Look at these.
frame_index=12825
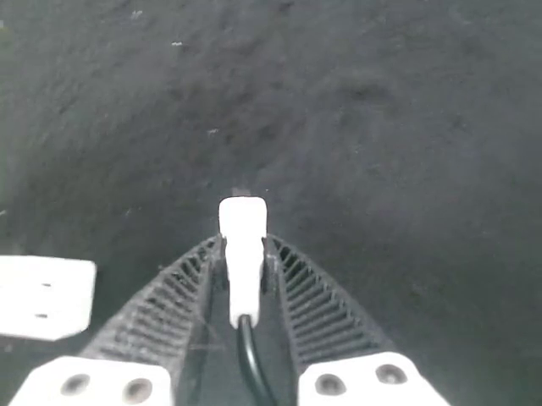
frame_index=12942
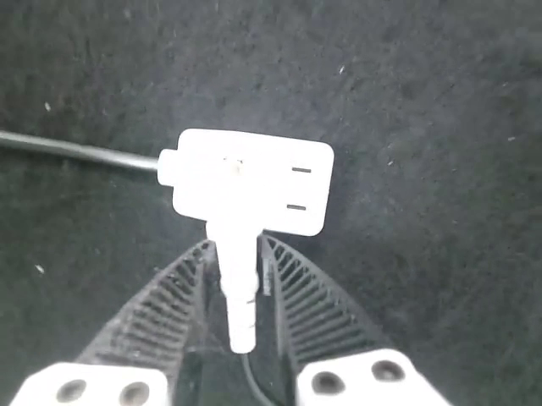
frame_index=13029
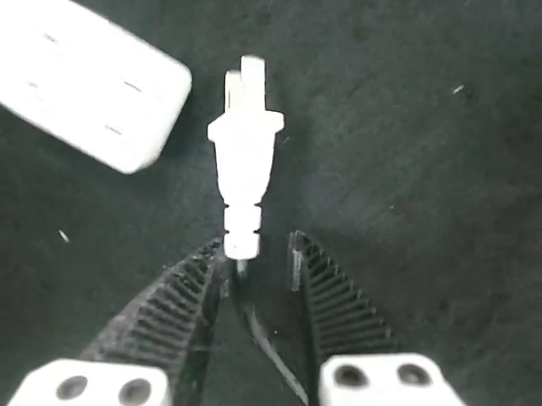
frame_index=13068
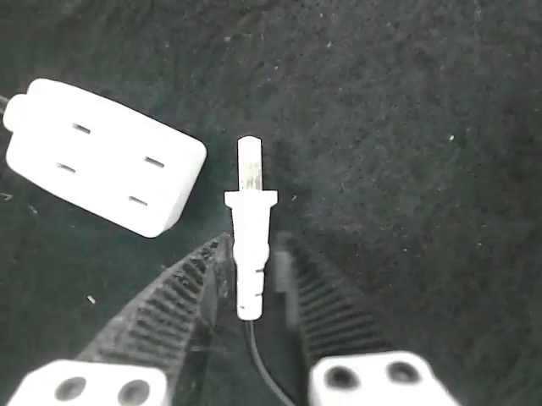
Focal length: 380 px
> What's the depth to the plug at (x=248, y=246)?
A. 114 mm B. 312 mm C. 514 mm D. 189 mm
A
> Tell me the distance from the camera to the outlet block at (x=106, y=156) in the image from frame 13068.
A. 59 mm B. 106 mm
B
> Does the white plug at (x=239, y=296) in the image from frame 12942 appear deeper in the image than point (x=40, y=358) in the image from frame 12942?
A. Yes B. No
B
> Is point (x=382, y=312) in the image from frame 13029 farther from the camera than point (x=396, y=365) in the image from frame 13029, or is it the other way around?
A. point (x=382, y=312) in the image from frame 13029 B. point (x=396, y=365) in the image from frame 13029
A
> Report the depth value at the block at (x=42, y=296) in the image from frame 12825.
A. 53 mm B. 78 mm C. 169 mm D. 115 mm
C
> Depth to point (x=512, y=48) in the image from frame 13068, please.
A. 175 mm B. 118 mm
B
